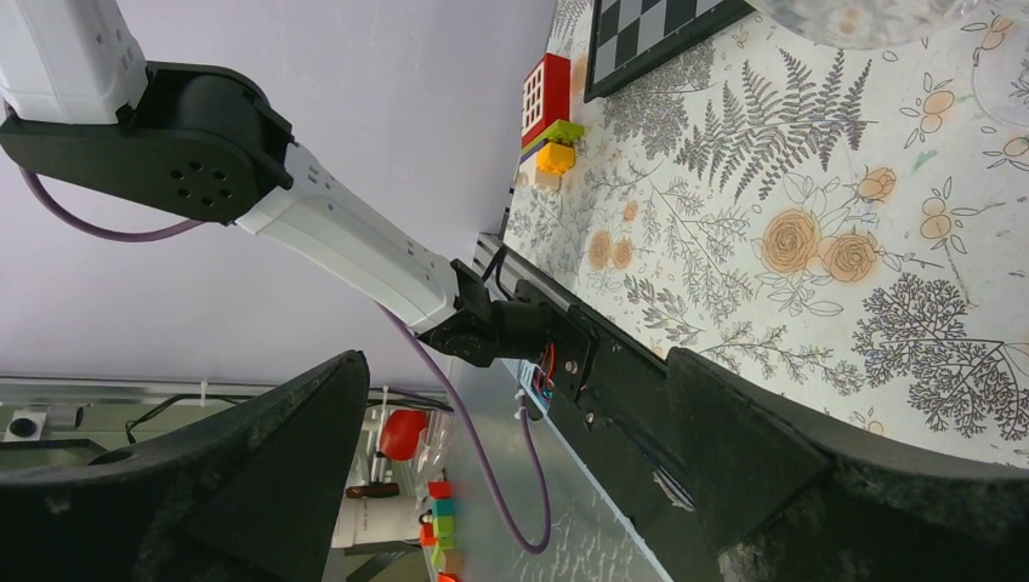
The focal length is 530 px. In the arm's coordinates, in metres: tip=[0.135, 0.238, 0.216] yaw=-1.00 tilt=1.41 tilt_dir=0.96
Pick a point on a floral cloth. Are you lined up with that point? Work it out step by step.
Floral cloth: at (784, 217)
Spot straight below the gripper: (956, 389)
Gap right in the image ≈ -0.071 m
Gap up in the image ≈ 0.112 m
Image right, in the arm's axes = (cos(yaw), sin(yaw)) = (cos(-1.00), sin(-1.00)) = (0.540, -0.841)
Image up, in the arm's axes = (-sin(yaw), cos(yaw)) = (0.841, 0.540)
Move = gap right × image right + gap up × image up = -0.071 × (0.540, -0.841) + 0.112 × (0.841, 0.540) = (0.056, 0.120) m
Goal = tip + move = (0.135, 0.238) + (0.056, 0.120) = (0.191, 0.358) m
Length of the move = √(0.056² + 0.120²) = 0.132 m
Lined up (within 0.02 m)? 0.132 ≥ 0.02, so no
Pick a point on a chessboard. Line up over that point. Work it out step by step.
Chessboard: at (644, 29)
Spot straight below the gripper: (956, 389)
Gap right in the image ≈ -0.157 m
Gap up in the image ≈ 0.320 m
Image right, in the arm's axes = (cos(yaw), sin(yaw)) = (cos(-1.00), sin(-1.00)) = (0.540, -0.841)
Image up, in the arm's axes = (-sin(yaw), cos(yaw)) = (0.841, 0.540)
Move = gap right × image right + gap up × image up = -0.157 × (0.540, -0.841) + 0.320 × (0.841, 0.540) = (0.184, 0.305) m
Goal = tip + move = (0.135, 0.238) + (0.184, 0.305) = (0.319, 0.543) m
Length of the move = √(0.184² + 0.305²) = 0.356 m
Lined up before moving (within 0.02 m)? 0.356 ≥ 0.02, so no
